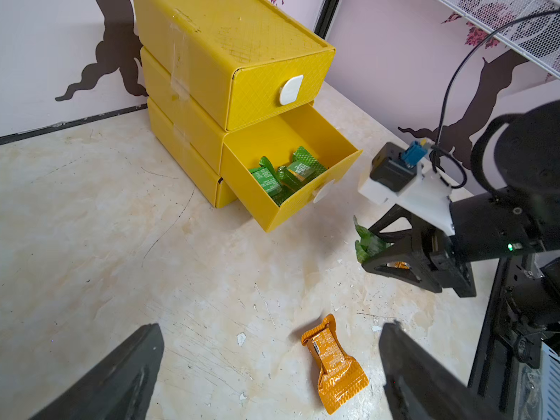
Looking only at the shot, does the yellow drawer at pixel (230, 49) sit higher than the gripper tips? Yes.
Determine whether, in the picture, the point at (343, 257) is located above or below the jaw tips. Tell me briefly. The point at (343, 257) appears above the jaw tips in the picture.
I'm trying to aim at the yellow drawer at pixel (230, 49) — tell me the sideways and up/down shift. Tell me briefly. Move the gripper 0.036 m left and 0.111 m up.
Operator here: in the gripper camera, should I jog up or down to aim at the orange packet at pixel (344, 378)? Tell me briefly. I'd say down.
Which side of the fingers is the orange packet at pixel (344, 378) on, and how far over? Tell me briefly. For the orange packet at pixel (344, 378): 0.097 m right.
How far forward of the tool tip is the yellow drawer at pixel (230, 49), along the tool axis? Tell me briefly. 0.232 m.
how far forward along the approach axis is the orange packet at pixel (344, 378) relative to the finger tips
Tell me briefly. About 0.107 m.
